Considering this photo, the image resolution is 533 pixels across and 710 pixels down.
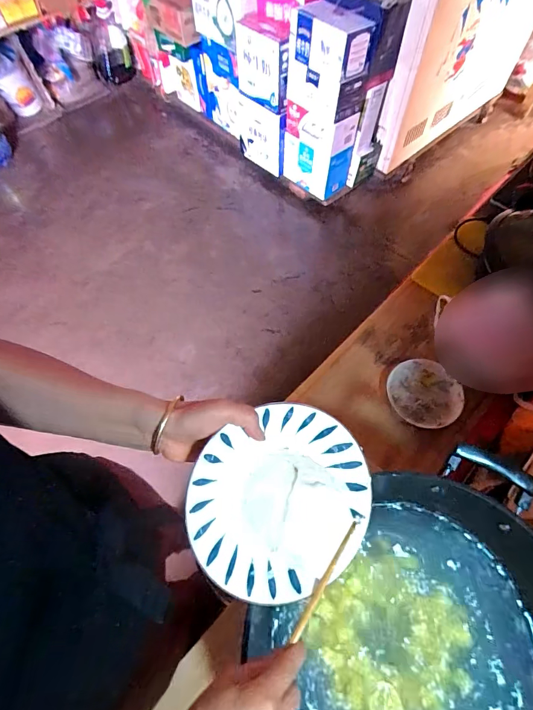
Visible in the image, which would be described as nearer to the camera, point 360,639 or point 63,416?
point 63,416

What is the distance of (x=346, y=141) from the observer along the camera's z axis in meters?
1.837

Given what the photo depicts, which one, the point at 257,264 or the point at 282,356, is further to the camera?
the point at 257,264

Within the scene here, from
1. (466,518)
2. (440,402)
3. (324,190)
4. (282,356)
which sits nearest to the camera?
(466,518)

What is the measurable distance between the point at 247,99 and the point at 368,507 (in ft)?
7.403

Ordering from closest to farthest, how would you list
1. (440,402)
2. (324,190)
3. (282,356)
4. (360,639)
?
(360,639) → (440,402) → (282,356) → (324,190)

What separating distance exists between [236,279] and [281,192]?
66.5 cm

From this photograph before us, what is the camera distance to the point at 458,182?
2.328 meters

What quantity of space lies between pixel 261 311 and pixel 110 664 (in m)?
1.556

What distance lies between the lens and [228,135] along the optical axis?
96.45 inches

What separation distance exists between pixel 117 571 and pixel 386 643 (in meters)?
0.337

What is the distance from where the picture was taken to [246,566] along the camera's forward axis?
38.2cm

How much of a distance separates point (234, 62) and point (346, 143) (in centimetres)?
82.5

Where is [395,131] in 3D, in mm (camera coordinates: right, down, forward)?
(677, -1173, 1955)

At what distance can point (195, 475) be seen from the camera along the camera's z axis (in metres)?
0.362

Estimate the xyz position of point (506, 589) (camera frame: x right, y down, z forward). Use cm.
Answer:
(30.6, 30.0, 47.7)

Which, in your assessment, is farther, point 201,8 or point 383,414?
point 201,8

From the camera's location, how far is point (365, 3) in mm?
1518

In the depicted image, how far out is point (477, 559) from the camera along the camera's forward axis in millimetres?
492

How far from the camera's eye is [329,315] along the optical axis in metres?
1.754

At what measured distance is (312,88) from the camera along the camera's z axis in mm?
1661

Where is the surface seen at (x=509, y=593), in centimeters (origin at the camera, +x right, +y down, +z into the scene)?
(30.8, 30.3, 47.4)

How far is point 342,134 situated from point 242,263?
78.5 cm
